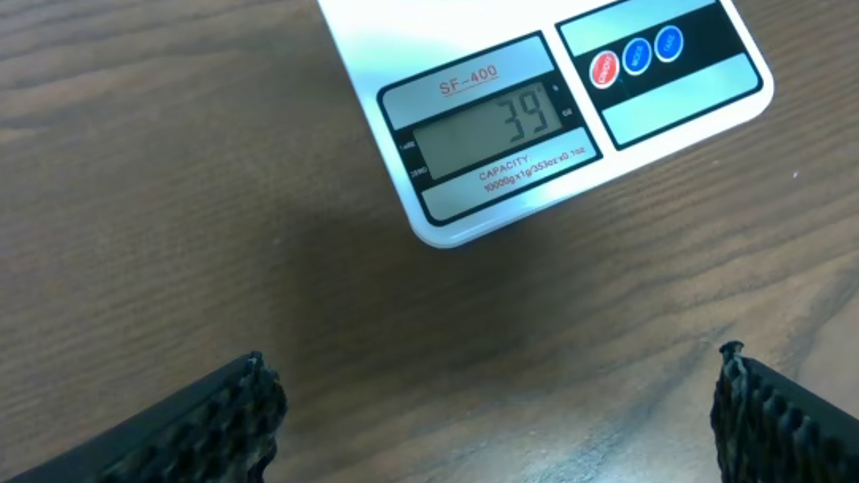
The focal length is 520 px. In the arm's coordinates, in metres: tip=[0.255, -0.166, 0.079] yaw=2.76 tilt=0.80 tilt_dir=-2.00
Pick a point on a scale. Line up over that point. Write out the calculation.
Scale: at (654, 46)
Going straight down, the gripper lands at: (483, 390)
Gap right in the picture ≈ 0.065 m
Gap up in the picture ≈ 0.126 m
Picture right, in the arm's axes = (cos(yaw), sin(yaw)) = (cos(2.76), sin(2.76)) = (-0.928, 0.372)
Picture up, in the arm's axes = (-sin(yaw), cos(yaw)) = (-0.372, -0.928)
Move = gap right × picture right + gap up × picture up = 0.065 × (-0.928, 0.372) + 0.126 × (-0.372, -0.928) = (-0.107, -0.093) m
Target = tip + move = (0.255, -0.166) + (-0.107, -0.093) = (0.148, -0.259) m
Distance to move = √((-0.107)² + (-0.093)²) = 0.142 m
Lined up already (within 0.02 m)? 0.142 ≥ 0.02, so no
